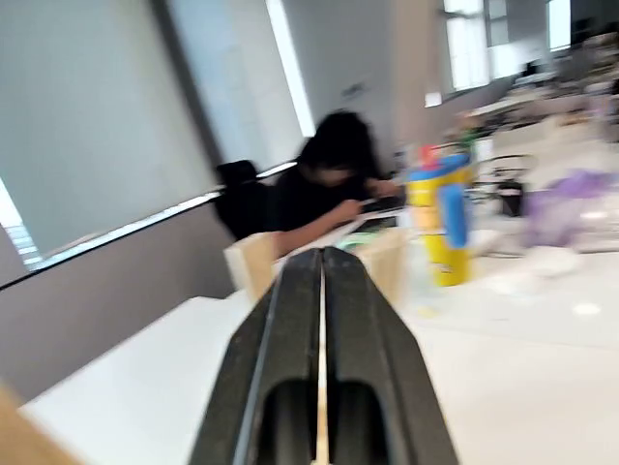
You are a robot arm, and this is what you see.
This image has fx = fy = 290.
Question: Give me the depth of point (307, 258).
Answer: 84 mm

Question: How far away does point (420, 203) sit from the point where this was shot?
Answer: 420 mm

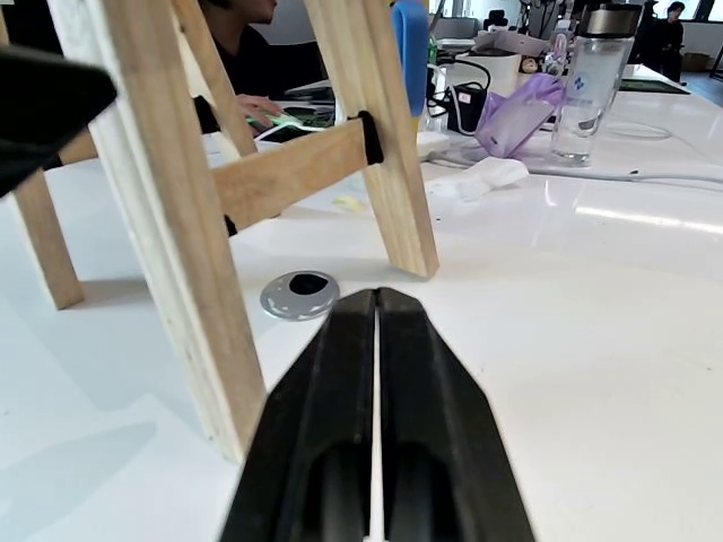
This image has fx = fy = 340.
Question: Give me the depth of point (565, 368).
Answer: 198 mm

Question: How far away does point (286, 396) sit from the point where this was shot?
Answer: 65 mm

